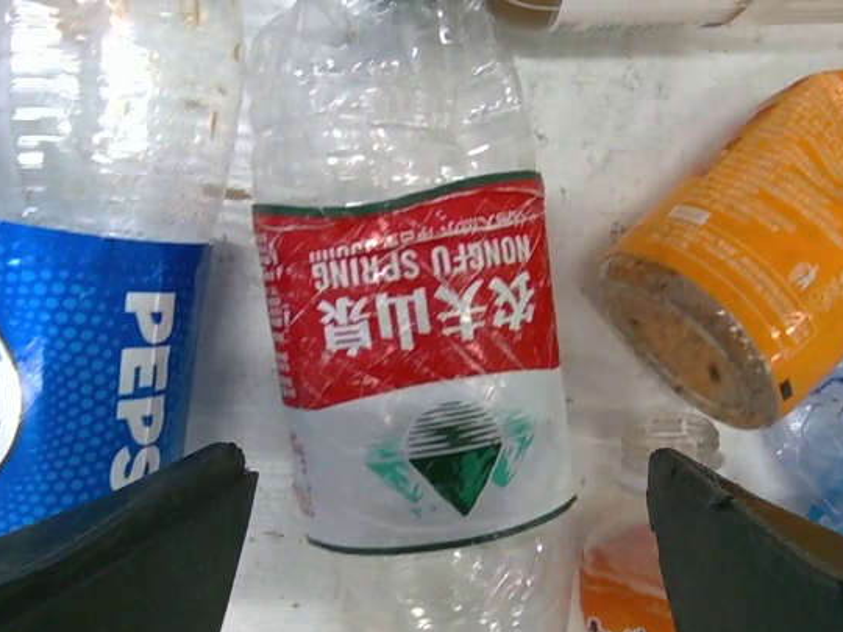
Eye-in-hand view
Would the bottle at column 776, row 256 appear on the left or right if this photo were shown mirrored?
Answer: left
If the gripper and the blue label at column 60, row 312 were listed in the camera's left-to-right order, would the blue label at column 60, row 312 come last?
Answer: no
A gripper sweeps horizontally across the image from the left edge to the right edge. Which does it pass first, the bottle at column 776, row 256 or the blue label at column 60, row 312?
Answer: the blue label
